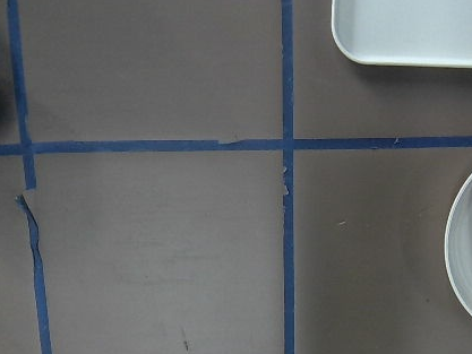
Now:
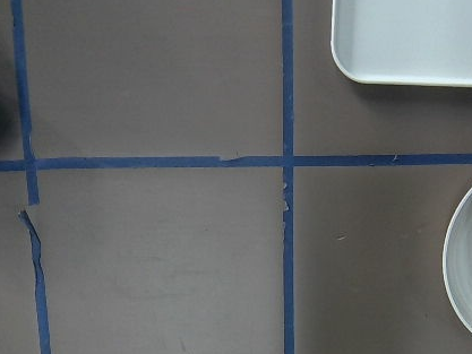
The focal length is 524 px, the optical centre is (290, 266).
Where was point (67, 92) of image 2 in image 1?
[63, 74]
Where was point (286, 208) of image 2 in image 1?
[286, 192]
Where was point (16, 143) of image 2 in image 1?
[12, 126]
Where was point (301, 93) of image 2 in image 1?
[301, 74]
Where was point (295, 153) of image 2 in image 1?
[296, 136]
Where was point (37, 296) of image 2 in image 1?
[36, 282]
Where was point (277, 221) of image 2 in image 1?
[277, 205]
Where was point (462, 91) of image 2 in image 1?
[465, 72]
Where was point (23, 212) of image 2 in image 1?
[20, 196]
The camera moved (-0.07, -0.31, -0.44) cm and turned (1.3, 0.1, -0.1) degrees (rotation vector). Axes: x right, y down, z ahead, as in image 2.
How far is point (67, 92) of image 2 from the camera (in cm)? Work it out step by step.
Match in image 1: (63, 74)
Lens distortion: small
With the camera's turn undone = (63, 74) rotated by (-1.3, -0.1, 0.1) degrees = (64, 87)
Disparity in y = 87 - 92 = -5 px, too small to triangulate
Estimated depth ≈ 47.8 cm
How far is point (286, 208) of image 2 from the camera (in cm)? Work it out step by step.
Match in image 1: (286, 192)
Lens distortion: small
With the camera's turn undone = (286, 192) rotated by (-1.3, -0.1, 0.1) degrees = (285, 204)
Disparity in y = 204 - 208 = -4 px, too small to triangulate
Estimated depth ≈ 50.0 cm
